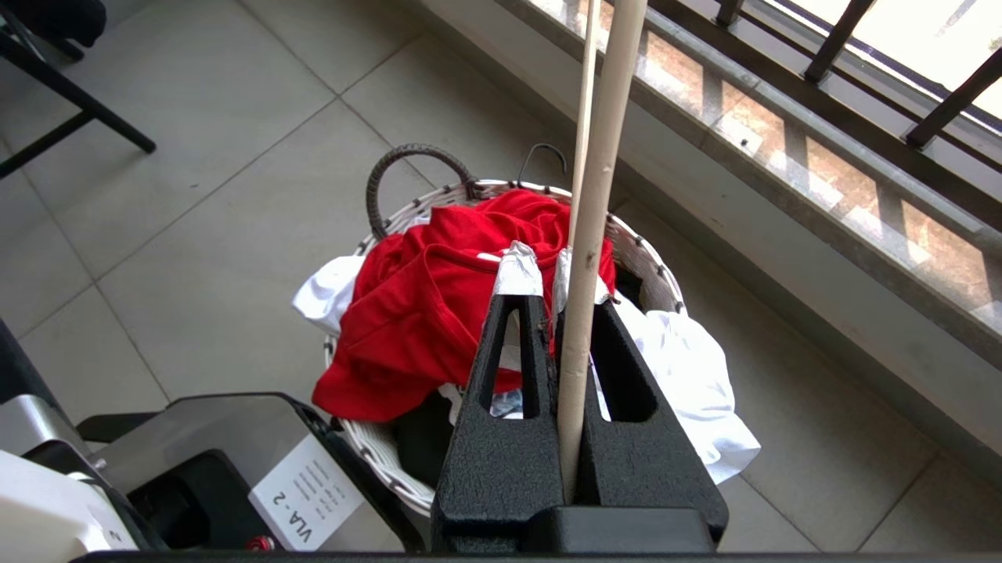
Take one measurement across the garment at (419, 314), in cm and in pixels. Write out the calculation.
Physical size ≈ 30.5 cm
Edge pixels: (323, 408), (542, 196)
Size in pixels = √((542 - 323)² + (408 - 196)²) = 305 px
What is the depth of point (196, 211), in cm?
100.8
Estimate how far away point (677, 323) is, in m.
0.465
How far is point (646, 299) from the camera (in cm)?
52.6
